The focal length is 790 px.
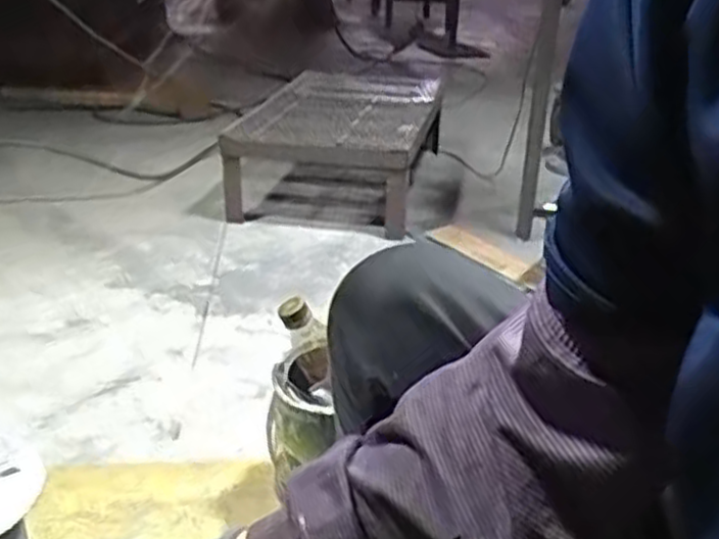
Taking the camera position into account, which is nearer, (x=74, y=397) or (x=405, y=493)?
(x=405, y=493)

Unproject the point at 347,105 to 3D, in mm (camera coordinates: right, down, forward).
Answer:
(-25, -348, 1682)

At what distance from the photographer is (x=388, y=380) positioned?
0.426m

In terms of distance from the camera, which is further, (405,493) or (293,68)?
(293,68)

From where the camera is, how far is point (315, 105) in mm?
1657

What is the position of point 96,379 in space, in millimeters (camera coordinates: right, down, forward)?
(-360, 150, 1089)

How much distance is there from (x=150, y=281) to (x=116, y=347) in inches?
8.01

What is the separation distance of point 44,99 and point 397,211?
33.41 inches

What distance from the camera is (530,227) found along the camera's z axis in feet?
5.011

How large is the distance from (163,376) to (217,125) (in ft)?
3.146

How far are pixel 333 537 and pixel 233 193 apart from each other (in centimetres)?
126.2

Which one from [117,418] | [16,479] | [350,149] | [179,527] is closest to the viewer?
[16,479]

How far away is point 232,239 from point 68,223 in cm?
31.0

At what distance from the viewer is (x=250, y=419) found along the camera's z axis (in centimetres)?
102.1

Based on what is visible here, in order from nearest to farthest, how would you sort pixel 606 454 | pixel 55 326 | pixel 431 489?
pixel 606 454 → pixel 431 489 → pixel 55 326

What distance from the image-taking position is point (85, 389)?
1.066 m

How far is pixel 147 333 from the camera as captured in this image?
47.27 inches

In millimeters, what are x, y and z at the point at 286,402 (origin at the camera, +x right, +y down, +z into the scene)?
(-77, 140, 833)

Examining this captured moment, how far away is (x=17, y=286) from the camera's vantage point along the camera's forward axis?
1314 millimetres

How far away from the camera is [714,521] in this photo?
0.784 feet

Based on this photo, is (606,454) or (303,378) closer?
(606,454)

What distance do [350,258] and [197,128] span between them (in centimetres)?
62.5

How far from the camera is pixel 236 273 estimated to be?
1397mm
